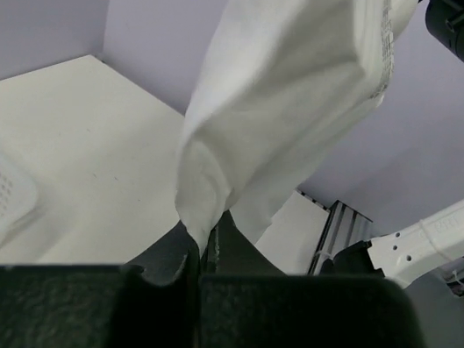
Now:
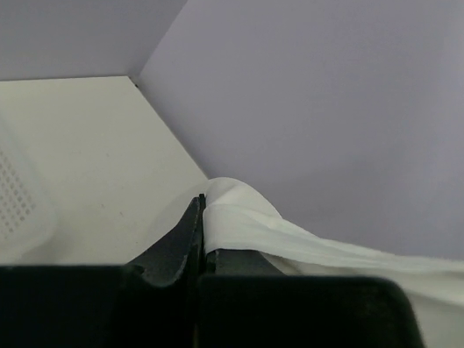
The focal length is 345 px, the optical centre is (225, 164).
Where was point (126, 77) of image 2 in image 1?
[90, 56]
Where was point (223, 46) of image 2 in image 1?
out of view
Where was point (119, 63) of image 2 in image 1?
[76, 43]
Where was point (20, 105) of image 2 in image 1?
out of view
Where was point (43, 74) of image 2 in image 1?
[2, 74]
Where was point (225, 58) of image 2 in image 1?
out of view
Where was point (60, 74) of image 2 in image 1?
[20, 71]
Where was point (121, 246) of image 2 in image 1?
[124, 208]
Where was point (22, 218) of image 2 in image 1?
[8, 201]
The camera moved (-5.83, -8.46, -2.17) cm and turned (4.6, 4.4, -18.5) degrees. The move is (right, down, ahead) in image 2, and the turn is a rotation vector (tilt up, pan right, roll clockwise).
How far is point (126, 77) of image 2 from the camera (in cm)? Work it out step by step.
In image 1: (90, 56)
Lens distortion: small
Corrected for the turn = (90, 56) rotated by (-4.6, -4.4, 18.5) degrees = (101, 41)
Disparity in y = 41 - 77 = -36 px
Pixels from centre = 41 - 164 = -123 px
Depth = (focal length × move down - pixels from centre × move ahead) / disparity = (345 × (-8.46) - (-123) × (-2.17)) / (-36) = (-2918.7 - 266.91) / (-36) = -3185.61 / (-36) = 88.5 cm
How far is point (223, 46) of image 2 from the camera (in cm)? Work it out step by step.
In image 1: out of view, so can't triangulate
Estimated depth ≈ 78.3 cm
